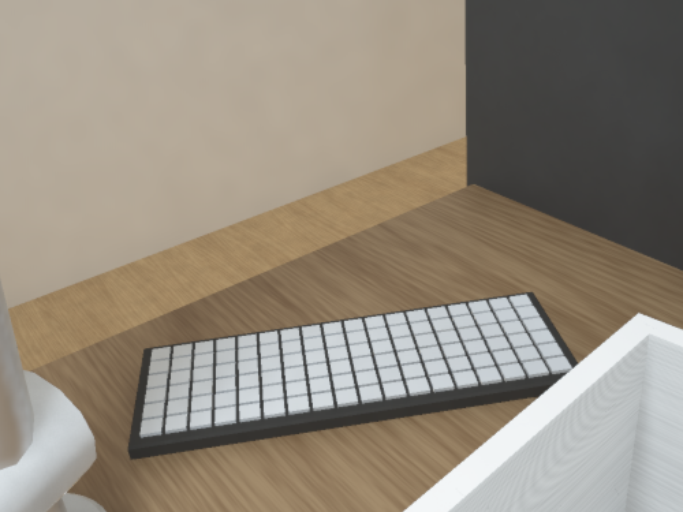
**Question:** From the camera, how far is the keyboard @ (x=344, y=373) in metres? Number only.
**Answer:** 0.632

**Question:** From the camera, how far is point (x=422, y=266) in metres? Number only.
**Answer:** 0.798

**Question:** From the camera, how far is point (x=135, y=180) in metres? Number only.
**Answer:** 2.725

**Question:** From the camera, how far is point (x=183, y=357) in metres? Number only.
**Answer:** 0.674

